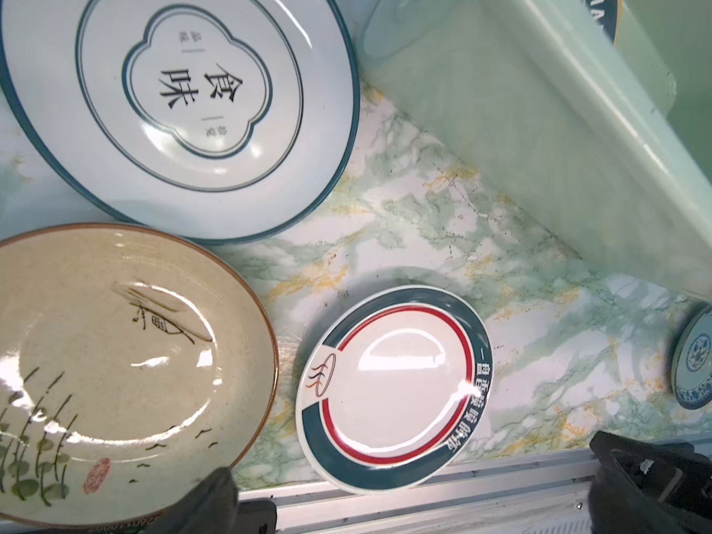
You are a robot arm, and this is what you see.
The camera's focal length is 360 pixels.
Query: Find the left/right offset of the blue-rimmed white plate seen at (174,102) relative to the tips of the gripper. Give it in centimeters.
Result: left 14.2 cm
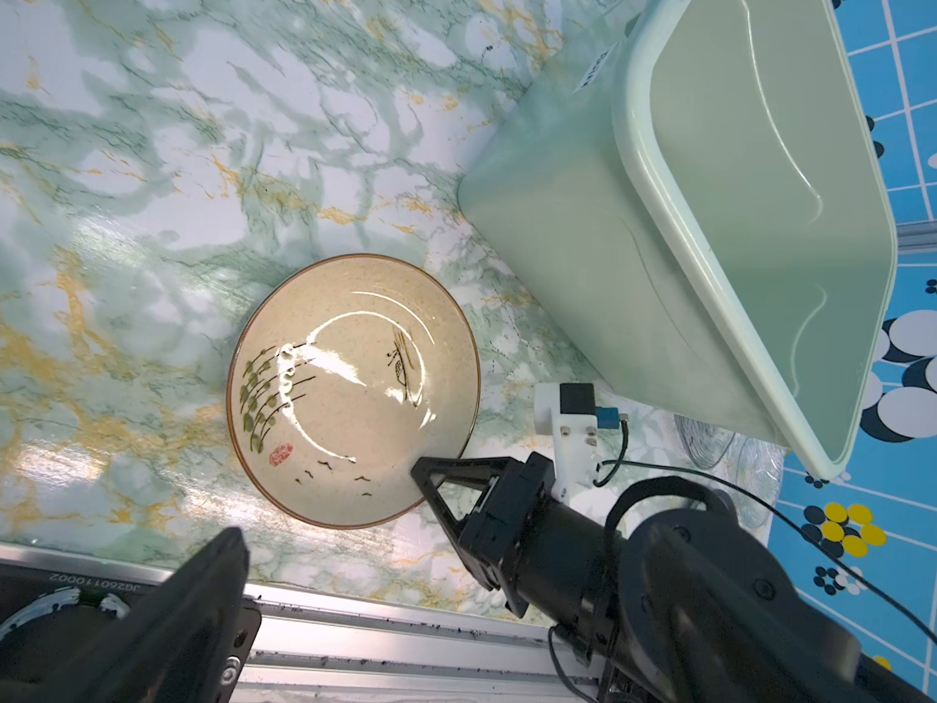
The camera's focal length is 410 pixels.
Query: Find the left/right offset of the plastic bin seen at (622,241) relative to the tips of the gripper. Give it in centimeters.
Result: right 11.1 cm
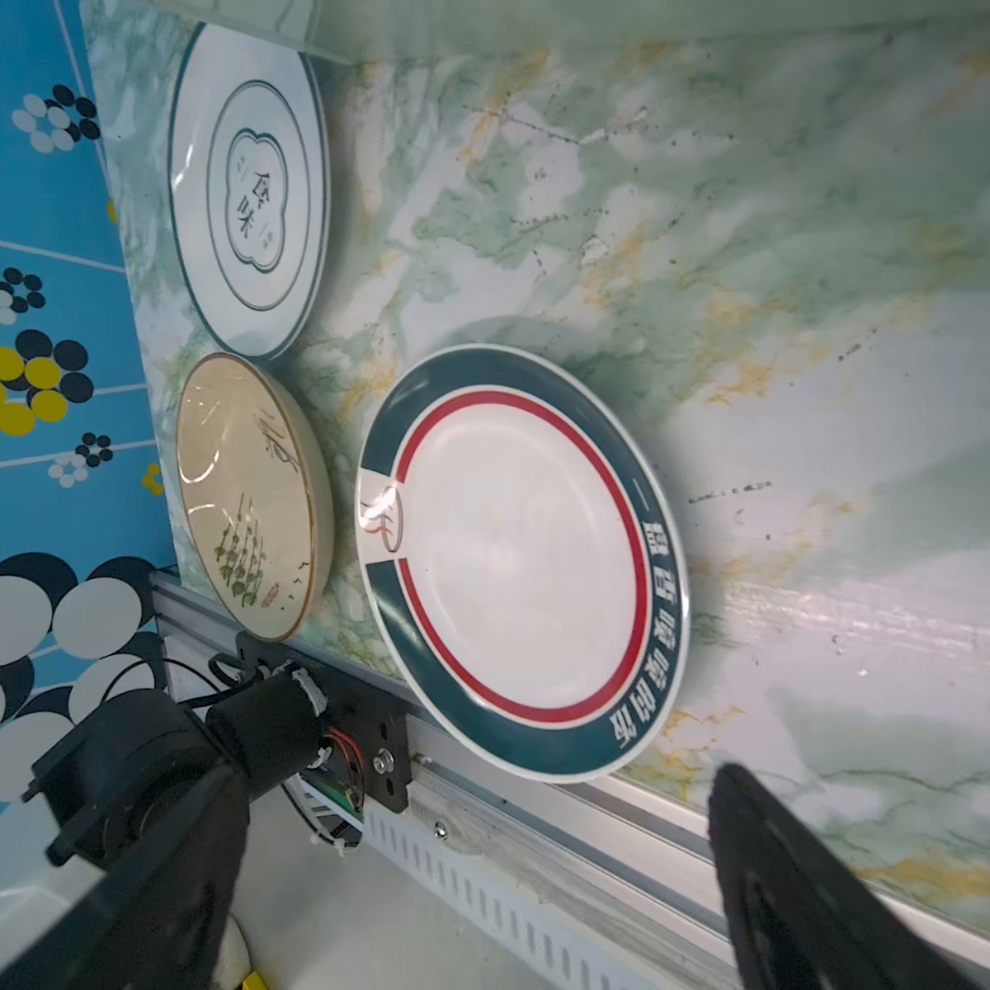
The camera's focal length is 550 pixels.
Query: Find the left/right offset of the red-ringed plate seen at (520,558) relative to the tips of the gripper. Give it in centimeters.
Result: right 2.6 cm
